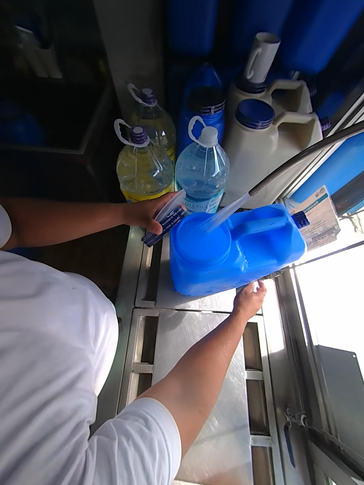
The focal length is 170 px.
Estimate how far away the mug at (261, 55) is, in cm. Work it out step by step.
Opposite edges: (270, 33), (250, 82)
True span ≈ 18.4 cm
Span in pixels = √((270 − 250)² + (82 − 33)²) = 53 px
Depth = focal length × true span / span in pixels = 170 × 18.4 / 53 = 59.0 cm
